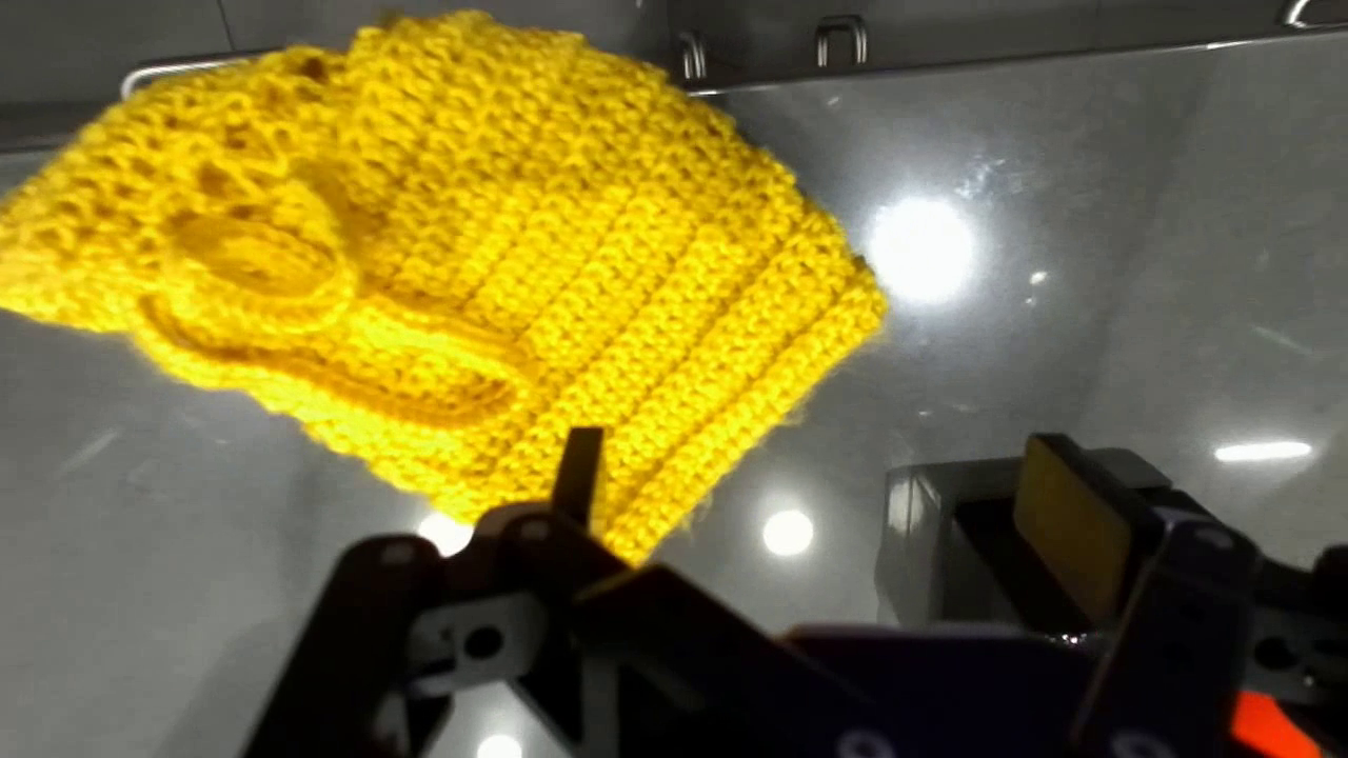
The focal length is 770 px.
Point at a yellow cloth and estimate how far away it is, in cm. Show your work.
Pixel: (548, 211)
Endpoints: (132, 97), (798, 407)
Size in the image = √((798 − 132)² + (407 − 97)²) = 735 px
Real size ≈ 21.5 cm
Distance = focal length × real size / size in the image = 770 × 21.5 / 735 = 22.5 cm
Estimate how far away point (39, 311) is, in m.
0.214
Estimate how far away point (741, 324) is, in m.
0.251
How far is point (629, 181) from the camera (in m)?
0.233
